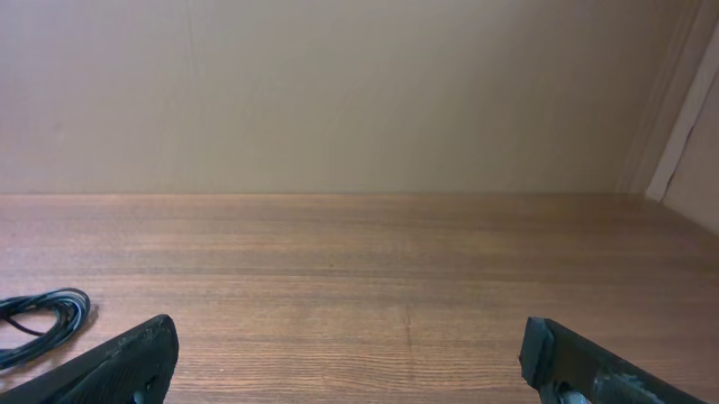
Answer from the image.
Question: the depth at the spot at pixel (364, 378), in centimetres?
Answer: 29.8 centimetres

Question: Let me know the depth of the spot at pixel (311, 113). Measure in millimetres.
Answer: 571 millimetres

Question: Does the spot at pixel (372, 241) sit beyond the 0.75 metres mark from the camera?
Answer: No

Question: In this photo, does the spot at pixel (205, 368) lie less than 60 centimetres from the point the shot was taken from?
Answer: Yes

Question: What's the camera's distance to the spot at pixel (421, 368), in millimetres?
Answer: 306 millimetres

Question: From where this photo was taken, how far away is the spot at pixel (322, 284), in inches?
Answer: 16.0 inches

